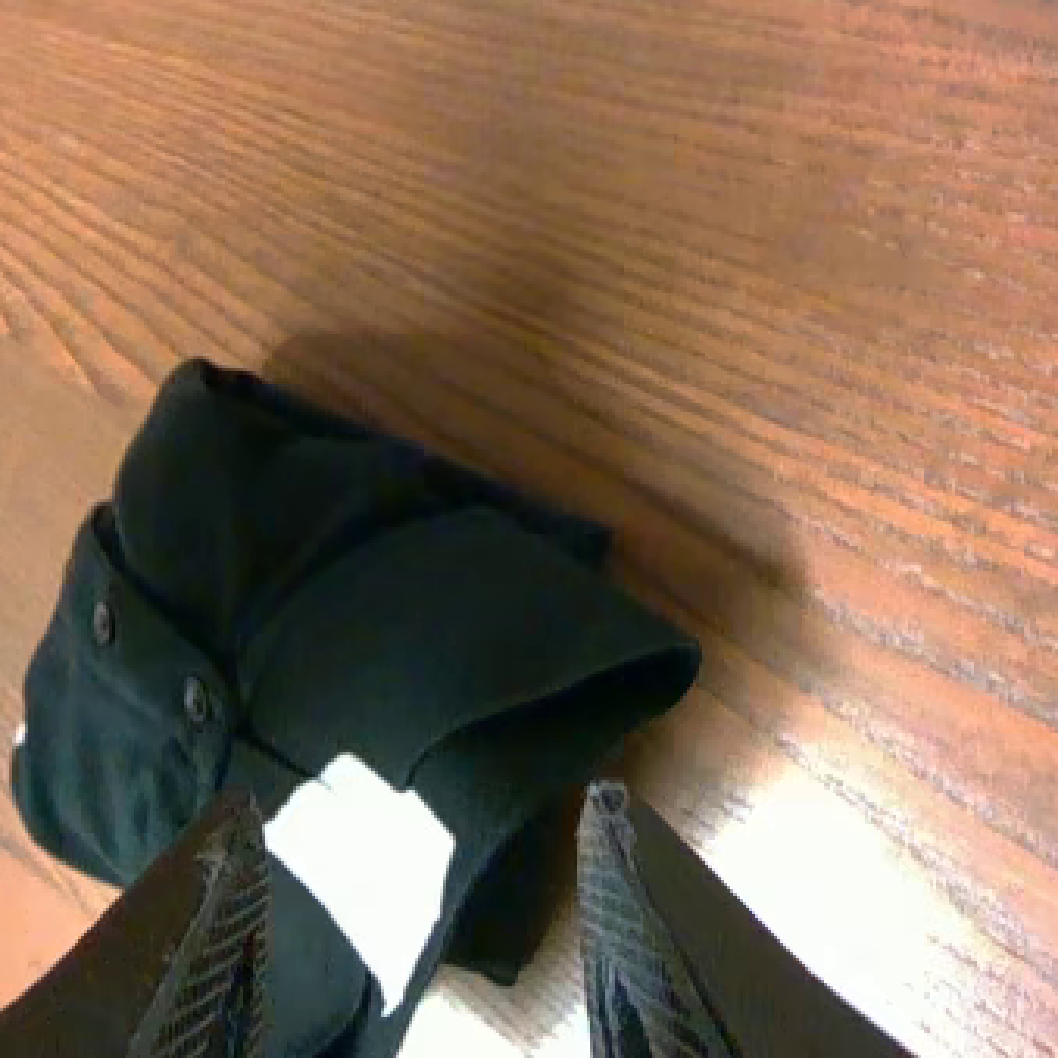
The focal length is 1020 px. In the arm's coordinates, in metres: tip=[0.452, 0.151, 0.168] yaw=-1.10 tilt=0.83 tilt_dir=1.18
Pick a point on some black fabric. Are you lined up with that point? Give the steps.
Black fabric: at (366, 610)
Going straight down, the gripper lands at: (855, 741)
Gap right in the image ≈ -0.091 m
Gap up in the image ≈ 0.031 m
Image right, in the arm's axes = (cos(yaw), sin(yaw)) = (cos(-1.10), sin(-1.10)) = (0.454, -0.891)
Image up, in the arm's axes = (-sin(yaw), cos(yaw)) = (0.891, 0.454)
Move = gap right × image right + gap up × image up = -0.091 × (0.454, -0.891) + 0.031 × (0.891, 0.454) = (-0.014, 0.095) m
New position = tip + move = (0.452, 0.151) + (-0.014, 0.095) = (0.438, 0.246) m
Length of the move = √((-0.014)² + 0.095²) = 0.096 m
Lined up (within 0.02 m)? 0.096 ≥ 0.02, so no
